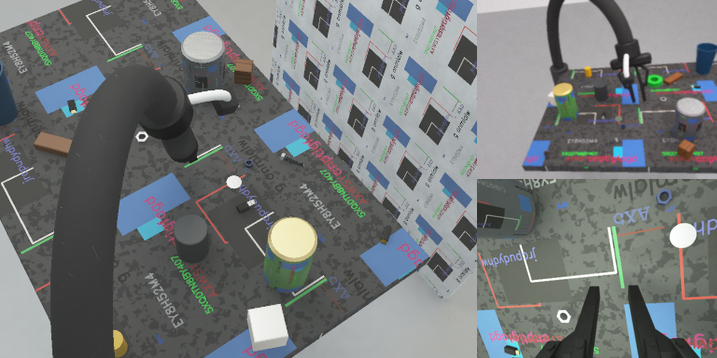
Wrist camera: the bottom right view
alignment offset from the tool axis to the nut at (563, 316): left by 7.3 centimetres, down by 7.2 centimetres
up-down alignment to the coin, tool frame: up by 4.7 centimetres
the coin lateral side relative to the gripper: right
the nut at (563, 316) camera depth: 18.9 centimetres
